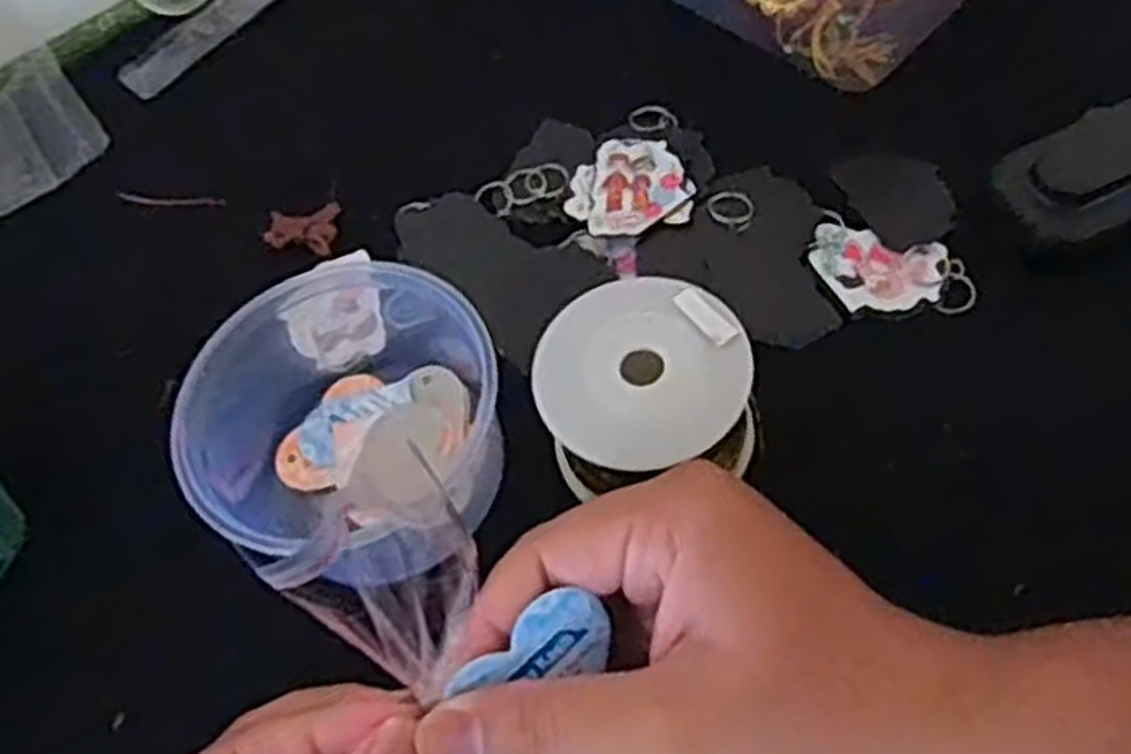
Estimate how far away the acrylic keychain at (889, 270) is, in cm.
38.9
